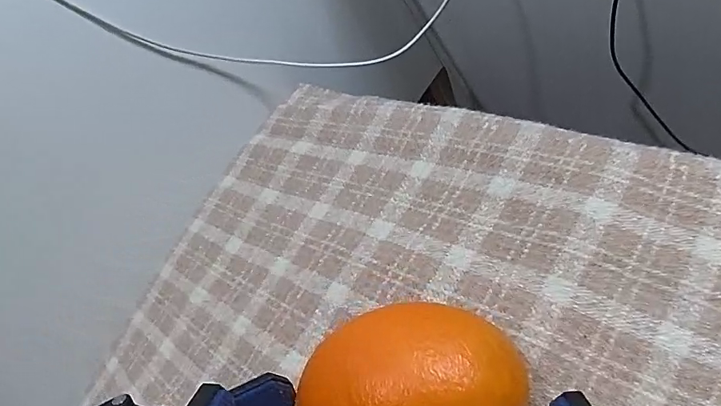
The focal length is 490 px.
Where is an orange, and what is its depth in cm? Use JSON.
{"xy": [414, 397], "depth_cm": 13.0}
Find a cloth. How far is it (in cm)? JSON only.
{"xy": [708, 296], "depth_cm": 14.8}
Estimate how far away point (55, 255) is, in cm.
28.1
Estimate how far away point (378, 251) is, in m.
0.237
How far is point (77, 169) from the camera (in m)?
0.276
